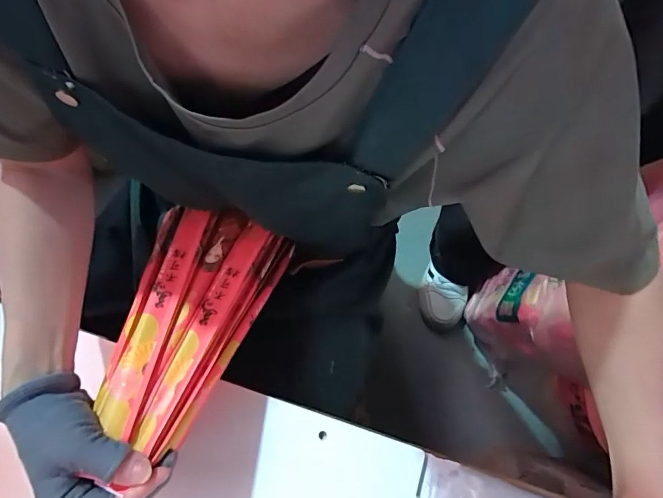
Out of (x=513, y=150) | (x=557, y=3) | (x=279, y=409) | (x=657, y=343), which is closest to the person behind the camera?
(x=557, y=3)

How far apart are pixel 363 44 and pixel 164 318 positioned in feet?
0.915

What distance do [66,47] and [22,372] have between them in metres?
0.236

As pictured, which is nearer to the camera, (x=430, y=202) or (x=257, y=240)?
(x=430, y=202)

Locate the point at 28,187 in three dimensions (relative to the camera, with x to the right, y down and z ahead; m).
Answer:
(-0.254, -0.051, 0.339)

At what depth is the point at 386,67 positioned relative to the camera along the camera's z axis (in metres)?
0.204

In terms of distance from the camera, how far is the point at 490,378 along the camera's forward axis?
863 millimetres

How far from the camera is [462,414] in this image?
2.772 feet

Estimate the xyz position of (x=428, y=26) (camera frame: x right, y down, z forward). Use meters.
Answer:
(0.045, -0.102, 0.184)

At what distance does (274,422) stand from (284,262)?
16.9cm

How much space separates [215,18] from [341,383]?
39.8cm

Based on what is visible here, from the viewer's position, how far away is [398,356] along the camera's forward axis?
2.942 feet

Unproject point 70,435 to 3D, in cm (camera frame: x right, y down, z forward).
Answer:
(-18.0, 12.8, 27.7)

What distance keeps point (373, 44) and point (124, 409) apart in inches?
12.02

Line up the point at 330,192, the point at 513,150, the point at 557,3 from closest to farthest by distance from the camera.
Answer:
the point at 557,3
the point at 513,150
the point at 330,192

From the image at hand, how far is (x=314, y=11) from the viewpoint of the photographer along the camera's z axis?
18.2 centimetres

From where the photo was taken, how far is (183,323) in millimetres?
361

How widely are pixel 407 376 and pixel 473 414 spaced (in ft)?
0.498

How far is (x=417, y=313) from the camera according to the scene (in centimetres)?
93.7

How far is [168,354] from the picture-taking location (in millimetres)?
344

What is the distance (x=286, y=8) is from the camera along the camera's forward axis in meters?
0.185

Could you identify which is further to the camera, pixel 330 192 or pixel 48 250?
pixel 48 250
